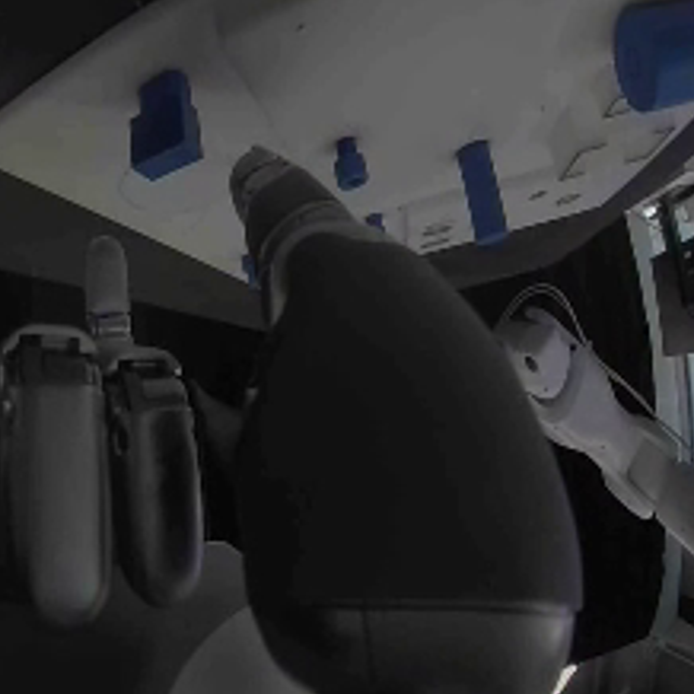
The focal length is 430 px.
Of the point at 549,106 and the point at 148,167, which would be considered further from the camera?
the point at 549,106

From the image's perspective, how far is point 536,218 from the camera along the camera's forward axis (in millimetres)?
414

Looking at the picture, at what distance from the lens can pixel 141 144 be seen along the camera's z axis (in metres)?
0.121

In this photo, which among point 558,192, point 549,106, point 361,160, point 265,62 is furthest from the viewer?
point 558,192

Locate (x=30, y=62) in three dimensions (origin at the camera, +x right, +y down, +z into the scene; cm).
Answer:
(-10.0, -7.7, 10.0)

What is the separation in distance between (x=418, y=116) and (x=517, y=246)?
1.508 feet

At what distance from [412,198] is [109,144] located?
0.212 meters

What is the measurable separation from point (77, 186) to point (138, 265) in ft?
0.445

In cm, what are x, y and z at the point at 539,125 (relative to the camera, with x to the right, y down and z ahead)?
(11.8, -9.8, 23.4)

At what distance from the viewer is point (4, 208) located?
0.170 metres

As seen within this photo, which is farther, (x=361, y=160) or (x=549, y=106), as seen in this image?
(x=549, y=106)

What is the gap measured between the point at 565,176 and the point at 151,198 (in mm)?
247

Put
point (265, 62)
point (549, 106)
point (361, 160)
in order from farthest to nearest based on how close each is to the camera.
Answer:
point (549, 106) → point (361, 160) → point (265, 62)

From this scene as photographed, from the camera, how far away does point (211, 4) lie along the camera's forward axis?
0.103m

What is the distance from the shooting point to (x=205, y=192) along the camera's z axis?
215 millimetres

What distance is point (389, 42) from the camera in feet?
0.395

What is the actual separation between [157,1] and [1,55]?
5.6cm

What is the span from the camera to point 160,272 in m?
0.329

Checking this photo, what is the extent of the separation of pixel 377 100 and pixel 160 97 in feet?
0.255

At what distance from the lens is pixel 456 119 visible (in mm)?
175

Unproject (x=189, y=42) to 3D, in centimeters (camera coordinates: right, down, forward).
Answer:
(-4.5, -7.7, 11.4)

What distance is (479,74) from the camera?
147 millimetres

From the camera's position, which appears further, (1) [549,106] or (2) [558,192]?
(2) [558,192]
